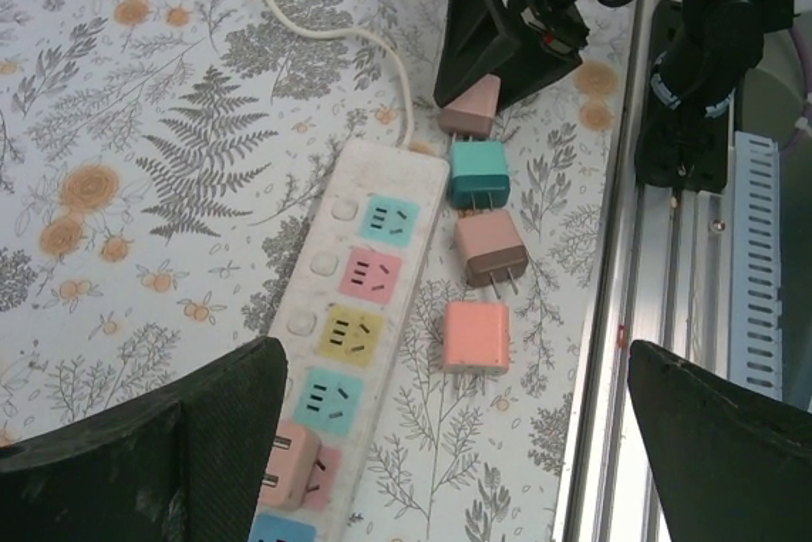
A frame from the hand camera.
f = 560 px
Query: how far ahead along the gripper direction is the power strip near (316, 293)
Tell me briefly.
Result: Roughly 13.8 cm ahead of the tips.
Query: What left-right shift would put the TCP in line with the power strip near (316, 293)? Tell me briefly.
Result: Close to 8.7 cm to the left.
